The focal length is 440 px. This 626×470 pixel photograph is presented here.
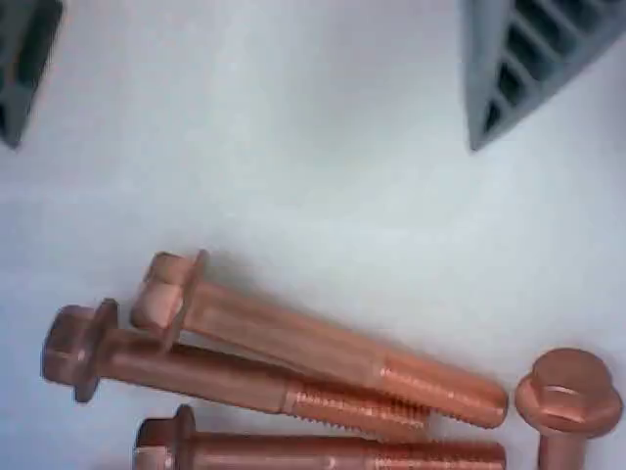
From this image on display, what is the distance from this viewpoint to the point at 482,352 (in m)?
0.154

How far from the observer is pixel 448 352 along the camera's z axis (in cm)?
15.4

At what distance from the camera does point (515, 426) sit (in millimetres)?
153

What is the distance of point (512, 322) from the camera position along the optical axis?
15.5cm

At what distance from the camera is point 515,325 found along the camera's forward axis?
155mm

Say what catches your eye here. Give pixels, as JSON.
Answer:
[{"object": "bolts", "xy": [292, 357]}]

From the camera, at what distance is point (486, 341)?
15.5cm
